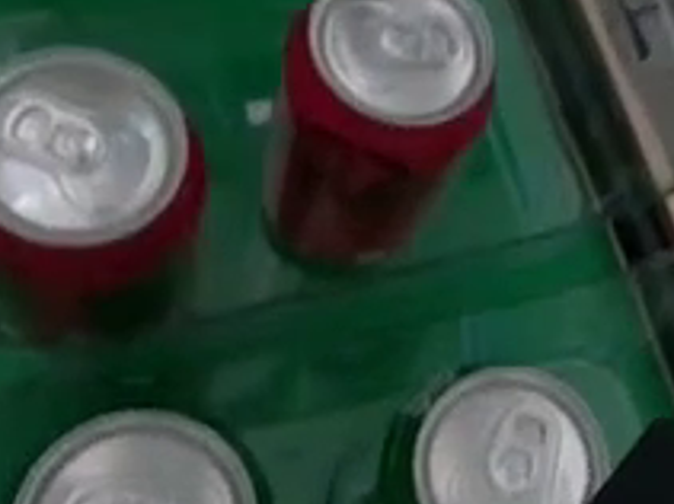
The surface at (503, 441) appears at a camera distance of 27.9cm.
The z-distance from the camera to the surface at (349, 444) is 39.8cm.
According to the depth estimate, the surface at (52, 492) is 25.9cm from the camera.
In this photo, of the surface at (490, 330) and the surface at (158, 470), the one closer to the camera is the surface at (158, 470).
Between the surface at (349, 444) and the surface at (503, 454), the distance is 12.7cm.
